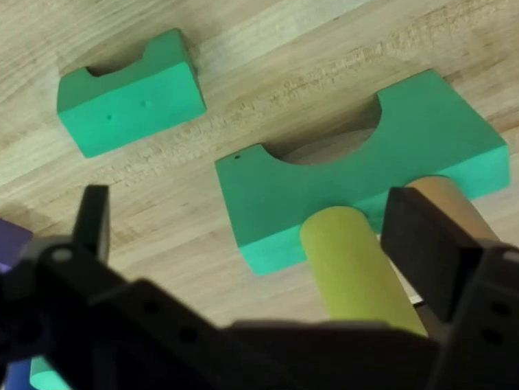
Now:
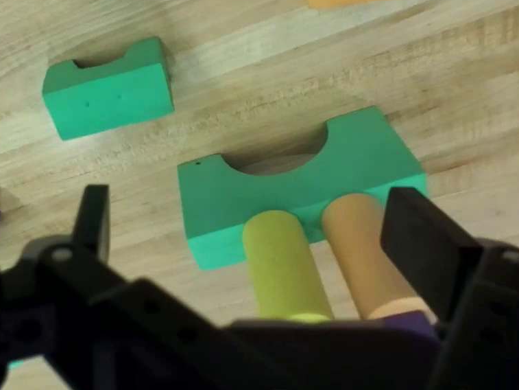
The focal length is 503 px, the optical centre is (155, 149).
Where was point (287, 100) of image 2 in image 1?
[330, 77]
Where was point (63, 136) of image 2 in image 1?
[86, 154]
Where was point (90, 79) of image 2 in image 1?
[107, 90]
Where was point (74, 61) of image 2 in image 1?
[87, 69]
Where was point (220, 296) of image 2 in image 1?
[273, 286]
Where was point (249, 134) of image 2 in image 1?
[290, 119]
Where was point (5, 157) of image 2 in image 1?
[28, 178]
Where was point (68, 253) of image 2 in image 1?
on the gripper
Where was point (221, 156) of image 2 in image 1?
[262, 146]
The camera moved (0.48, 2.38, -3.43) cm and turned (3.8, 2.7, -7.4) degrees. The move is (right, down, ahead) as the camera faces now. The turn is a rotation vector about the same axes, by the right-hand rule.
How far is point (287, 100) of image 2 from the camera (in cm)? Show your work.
Match in image 1: (330, 77)
Lens distortion: small
With the camera's turn undone = (330, 77) rotated by (-3.8, -2.7, 7.4) degrees = (308, 133)
Shift in y = 133 − 100 = 33 px
Pixels from centre = 133 − 149 = -16 px
Depth = (focal length × move down − pixels from centre × move ahead) ÷ shift = (503 × 2.38 − (-16) × (-3.43)) ÷ 33 = (1197.14 − 54.88) ÷ 33 = 1142.26 ÷ 33 = 34.6 cm
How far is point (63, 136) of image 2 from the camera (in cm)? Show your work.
Match in image 1: (86, 154)
Lens distortion: small
With the camera's turn undone = (86, 154) rotated by (-3.8, -2.7, 7.4) degrees = (59, 177)
Shift in y = 177 − 136 = 41 px
Pixels from centre = 177 − 149 = 28 px
Depth = (focal length × move down − pixels from centre × move ahead) ÷ shift = (503 × 2.38 − 28 × (-3.43)) ÷ 41 = (1197.14 − (-96.04)) ÷ 41 = 1293.18 ÷ 41 = 31.5 cm
